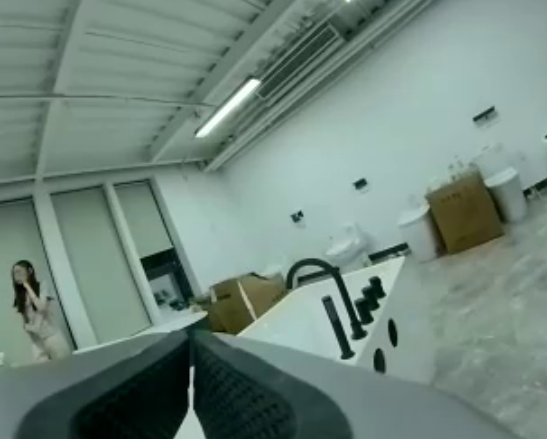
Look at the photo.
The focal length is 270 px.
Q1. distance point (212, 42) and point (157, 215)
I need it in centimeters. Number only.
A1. 271.2

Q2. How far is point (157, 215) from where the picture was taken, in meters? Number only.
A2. 4.016

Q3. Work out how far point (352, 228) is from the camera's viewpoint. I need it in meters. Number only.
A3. 3.793

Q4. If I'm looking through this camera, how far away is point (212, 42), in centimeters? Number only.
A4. 237.8

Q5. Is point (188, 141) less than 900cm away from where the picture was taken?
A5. Yes.

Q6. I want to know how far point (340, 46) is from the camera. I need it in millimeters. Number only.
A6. 3122

